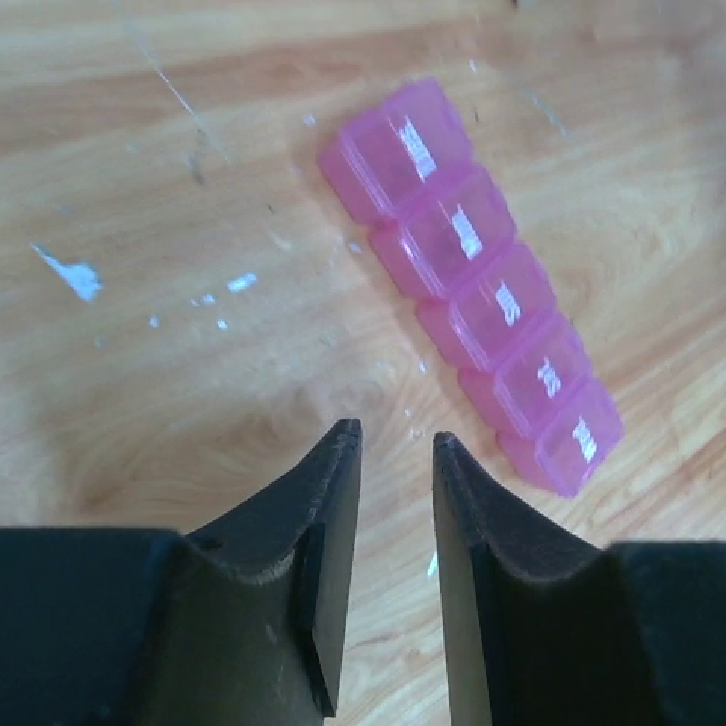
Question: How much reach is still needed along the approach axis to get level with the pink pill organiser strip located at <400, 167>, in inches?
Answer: 2.8

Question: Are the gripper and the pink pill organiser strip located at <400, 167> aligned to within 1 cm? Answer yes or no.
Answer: no

